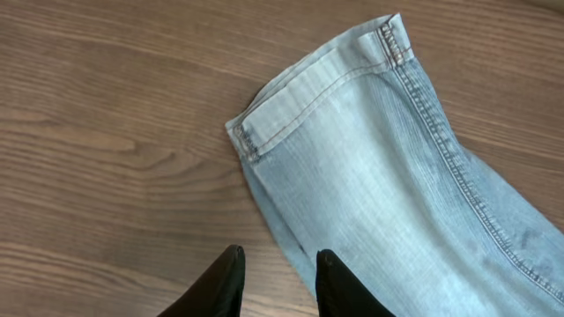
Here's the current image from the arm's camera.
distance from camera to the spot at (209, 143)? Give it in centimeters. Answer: 28.5 centimetres
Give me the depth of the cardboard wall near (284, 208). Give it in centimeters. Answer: No cardboard wall in view
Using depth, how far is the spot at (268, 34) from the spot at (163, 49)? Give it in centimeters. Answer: 10.5 centimetres
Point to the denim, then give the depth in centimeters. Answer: (397, 176), 30.0 centimetres
